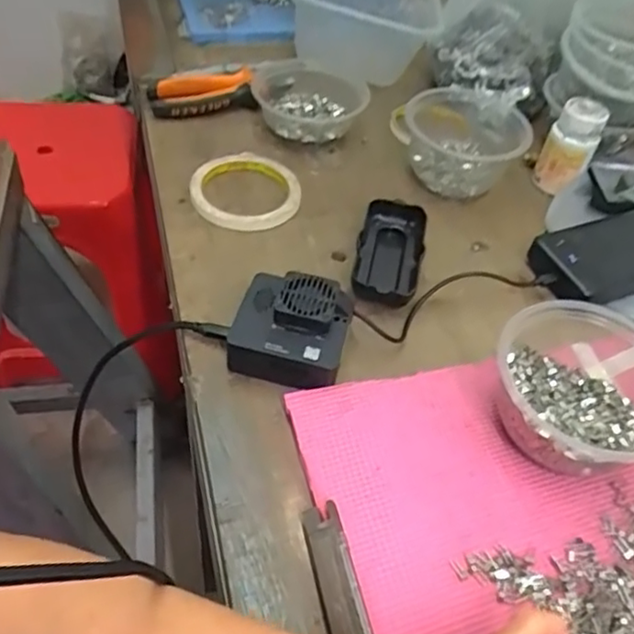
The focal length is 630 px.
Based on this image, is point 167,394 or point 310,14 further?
point 167,394

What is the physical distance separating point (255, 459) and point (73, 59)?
4.502ft

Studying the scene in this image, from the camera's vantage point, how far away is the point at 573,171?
23.23 inches

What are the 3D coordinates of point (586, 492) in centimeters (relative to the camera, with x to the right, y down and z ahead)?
(17.0, 11.0, 40.2)

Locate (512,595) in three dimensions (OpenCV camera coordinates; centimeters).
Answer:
(10.8, 15.3, 35.2)

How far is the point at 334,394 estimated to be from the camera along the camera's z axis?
42.7cm

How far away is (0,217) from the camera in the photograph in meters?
0.586

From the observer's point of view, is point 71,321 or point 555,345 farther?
point 71,321

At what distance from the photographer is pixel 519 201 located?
23.24 inches

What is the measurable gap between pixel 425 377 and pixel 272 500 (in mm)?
139

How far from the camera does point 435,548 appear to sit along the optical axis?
0.368 m

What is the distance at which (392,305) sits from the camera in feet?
1.628

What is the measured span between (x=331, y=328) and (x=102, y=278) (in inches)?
26.08

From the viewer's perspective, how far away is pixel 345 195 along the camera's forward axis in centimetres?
56.8

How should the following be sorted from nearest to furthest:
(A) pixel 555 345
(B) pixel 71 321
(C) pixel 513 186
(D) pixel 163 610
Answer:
(D) pixel 163 610, (A) pixel 555 345, (C) pixel 513 186, (B) pixel 71 321

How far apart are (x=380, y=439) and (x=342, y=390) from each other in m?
0.042

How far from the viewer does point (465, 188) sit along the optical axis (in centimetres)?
59.4

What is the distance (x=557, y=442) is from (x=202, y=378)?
9.12 inches

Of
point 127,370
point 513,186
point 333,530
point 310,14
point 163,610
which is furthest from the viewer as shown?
point 127,370

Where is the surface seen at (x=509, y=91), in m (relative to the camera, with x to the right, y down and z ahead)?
(0.204, -0.239, 0.670)

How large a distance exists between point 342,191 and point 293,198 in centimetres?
4.6

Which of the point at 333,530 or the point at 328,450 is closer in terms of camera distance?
the point at 333,530

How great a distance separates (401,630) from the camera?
33.7 centimetres
